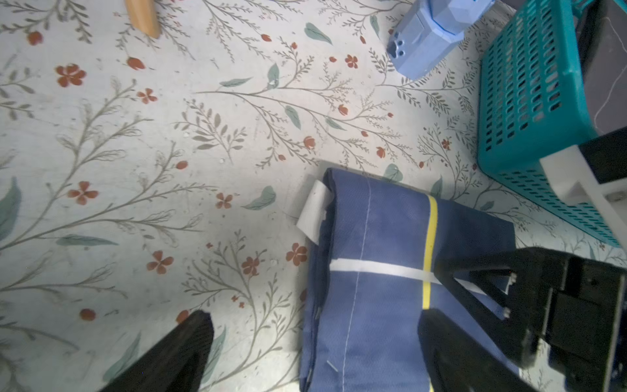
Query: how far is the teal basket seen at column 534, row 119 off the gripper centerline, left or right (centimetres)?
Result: right: 21.1
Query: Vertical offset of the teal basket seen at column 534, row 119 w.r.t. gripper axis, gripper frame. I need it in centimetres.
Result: up: 5.4
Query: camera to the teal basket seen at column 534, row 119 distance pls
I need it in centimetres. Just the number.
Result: 20.8
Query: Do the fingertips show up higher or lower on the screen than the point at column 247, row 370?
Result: higher
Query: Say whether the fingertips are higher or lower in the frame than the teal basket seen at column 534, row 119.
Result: lower
